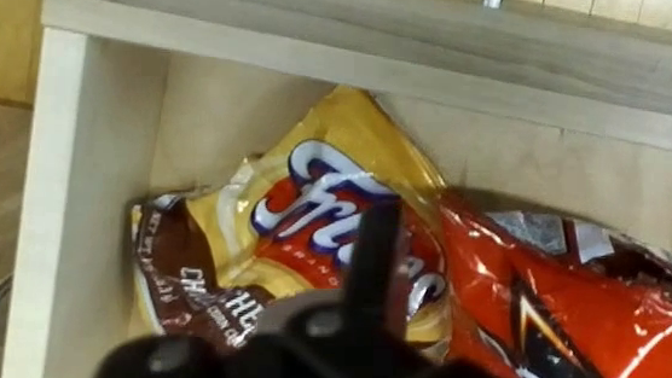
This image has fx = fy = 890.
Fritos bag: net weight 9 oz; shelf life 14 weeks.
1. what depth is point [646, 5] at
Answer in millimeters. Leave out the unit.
1025
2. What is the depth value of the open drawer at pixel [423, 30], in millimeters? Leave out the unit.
248
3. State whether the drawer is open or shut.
Open
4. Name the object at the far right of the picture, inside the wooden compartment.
A shiny red bag
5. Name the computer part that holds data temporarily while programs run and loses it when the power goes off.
RAM
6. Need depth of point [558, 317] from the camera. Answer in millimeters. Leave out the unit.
312
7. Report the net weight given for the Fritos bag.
The net weight given for the Fritos bag is 9 oz.
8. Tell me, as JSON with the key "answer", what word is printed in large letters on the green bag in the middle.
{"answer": "The bag in the middle is yellow and brown, not green; its large lettering reads Fritos."}
